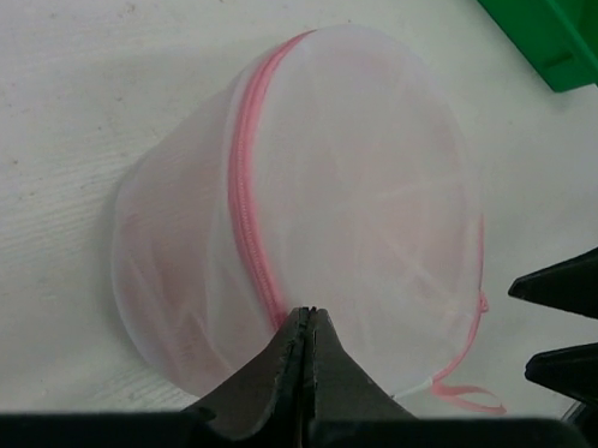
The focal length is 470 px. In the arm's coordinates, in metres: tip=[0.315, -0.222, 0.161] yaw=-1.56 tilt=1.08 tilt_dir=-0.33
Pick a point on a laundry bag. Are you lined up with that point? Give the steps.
Laundry bag: pixel (316, 186)
Where the gripper would land if lowered vertically: (185, 305)
Offset right in the image: about 0.013 m
Offset up in the image: about 0.046 m
Image right, in the arm's axes = (cos(yaw), sin(yaw)) = (cos(-1.56), sin(-1.56)) = (0.011, -1.000)
Image up, in the arm's axes = (-sin(yaw), cos(yaw)) = (1.000, 0.011)
Move = offset right * image right + offset up * image up = 0.013 * (0.011, -1.000) + 0.046 * (1.000, 0.011) = (0.046, -0.012) m
Goal = tip + move = (0.315, -0.222) + (0.046, -0.012) = (0.361, -0.234) m
Length of the move = sqrt(0.046^2 + (-0.012)^2) = 0.048 m
Lined up (within 0.02 m)? 0.048 >= 0.02, so no
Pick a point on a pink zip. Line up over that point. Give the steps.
Pink zip: pixel (246, 244)
Where the gripper would land if lowered vertically: (185, 305)
Offset right in the image: about -0.021 m (as if seen from straight overhead; perspective puts the point's pixel right of the landing spot)
Offset up in the image: about 0.020 m
Image right, in the arm's axes = (cos(yaw), sin(yaw)) = (cos(-1.56), sin(-1.56)) = (0.011, -1.000)
Image up, in the arm's axes = (-sin(yaw), cos(yaw)) = (1.000, 0.011)
Move = offset right * image right + offset up * image up = -0.021 * (0.011, -1.000) + 0.020 * (1.000, 0.011) = (0.020, 0.021) m
Goal = tip + move = (0.315, -0.222) + (0.020, 0.021) = (0.335, -0.201) m
Length of the move = sqrt(0.020^2 + 0.021^2) = 0.029 m
Lined up before the move (within 0.02 m)? 0.029 >= 0.02, so no
